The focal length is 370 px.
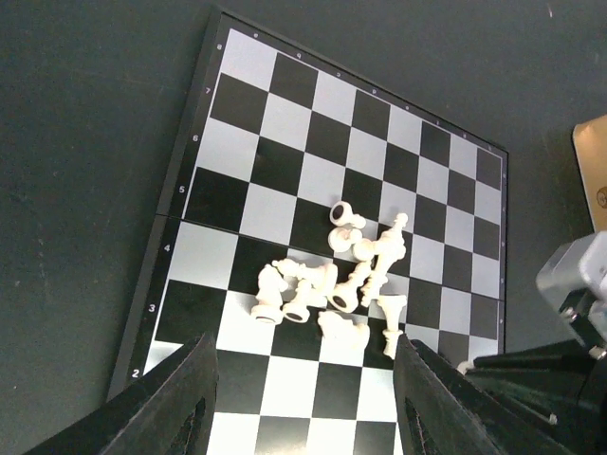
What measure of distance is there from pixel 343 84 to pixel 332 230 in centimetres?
10.8

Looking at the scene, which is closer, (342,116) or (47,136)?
(47,136)

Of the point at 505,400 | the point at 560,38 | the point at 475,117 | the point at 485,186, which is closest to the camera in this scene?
the point at 505,400

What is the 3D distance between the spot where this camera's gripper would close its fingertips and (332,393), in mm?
144

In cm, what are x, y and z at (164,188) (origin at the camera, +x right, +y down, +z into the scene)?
(-7.6, -2.3, 20.1)

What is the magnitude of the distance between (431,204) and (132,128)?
212 millimetres

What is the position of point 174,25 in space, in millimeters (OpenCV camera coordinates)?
(-83, -130, 234)

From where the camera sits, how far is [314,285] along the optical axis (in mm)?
219

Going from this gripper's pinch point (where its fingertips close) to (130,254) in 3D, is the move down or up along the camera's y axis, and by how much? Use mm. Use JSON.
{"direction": "up", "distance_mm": 20}

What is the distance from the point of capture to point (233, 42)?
0.233 m

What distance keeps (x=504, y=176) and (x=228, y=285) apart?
0.870 feet

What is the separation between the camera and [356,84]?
0.271 meters

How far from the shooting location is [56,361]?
17.9 centimetres

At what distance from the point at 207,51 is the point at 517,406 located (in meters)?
0.289

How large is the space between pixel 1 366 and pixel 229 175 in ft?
0.469

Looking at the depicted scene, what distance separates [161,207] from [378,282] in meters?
0.137

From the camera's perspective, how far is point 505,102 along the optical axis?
377mm

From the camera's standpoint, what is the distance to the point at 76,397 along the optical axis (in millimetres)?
180

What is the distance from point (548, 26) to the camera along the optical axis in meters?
0.446

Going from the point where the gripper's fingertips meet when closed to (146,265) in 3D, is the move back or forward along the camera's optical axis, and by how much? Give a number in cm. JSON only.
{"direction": "forward", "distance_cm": 9.5}

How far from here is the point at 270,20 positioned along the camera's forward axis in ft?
0.876

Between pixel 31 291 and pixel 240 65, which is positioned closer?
pixel 31 291

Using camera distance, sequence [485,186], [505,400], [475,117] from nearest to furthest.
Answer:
1. [505,400]
2. [485,186]
3. [475,117]

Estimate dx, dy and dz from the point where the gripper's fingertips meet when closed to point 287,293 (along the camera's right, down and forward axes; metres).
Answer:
(-0.011, 0.004, 0.124)

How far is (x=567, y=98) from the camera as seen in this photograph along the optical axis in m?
0.436

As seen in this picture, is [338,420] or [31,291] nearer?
[31,291]

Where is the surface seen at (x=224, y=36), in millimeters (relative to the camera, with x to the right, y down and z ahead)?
(-50, -121, 231)
